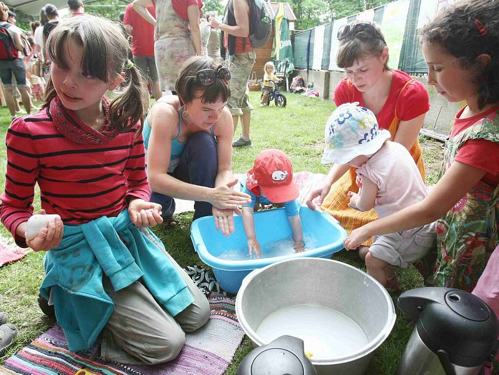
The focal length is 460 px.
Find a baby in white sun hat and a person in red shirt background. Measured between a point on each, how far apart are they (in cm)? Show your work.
Baby in white sun hat: pixel (380, 187), depth: about 140.1 cm
Person in red shirt background: pixel (383, 102), depth: about 175.2 cm
Gap across the image: about 33.7 cm
Depth gap = 175.2 - 140.1 = 35.1 cm
Distance = sqrt(gap across the image^2 + depth gap^2) = sqrt(33.7^2 + 35.1^2) = 48.7 cm
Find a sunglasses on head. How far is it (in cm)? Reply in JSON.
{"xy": [358, 28], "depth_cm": 162.2}
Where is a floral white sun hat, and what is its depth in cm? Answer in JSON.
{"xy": [352, 134], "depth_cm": 136.3}
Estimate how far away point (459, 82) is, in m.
1.207
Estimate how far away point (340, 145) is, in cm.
138.3
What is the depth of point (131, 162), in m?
1.406
